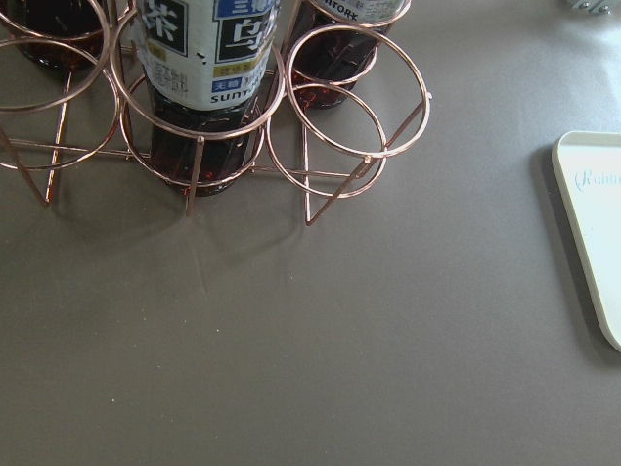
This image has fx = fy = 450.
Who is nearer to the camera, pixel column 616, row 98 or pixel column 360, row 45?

Pixel column 360, row 45.

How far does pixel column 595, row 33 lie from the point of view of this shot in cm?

53 cm.

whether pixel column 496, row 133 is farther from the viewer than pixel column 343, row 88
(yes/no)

Yes.

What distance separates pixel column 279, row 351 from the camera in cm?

31 cm.

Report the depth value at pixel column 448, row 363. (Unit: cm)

35 cm.

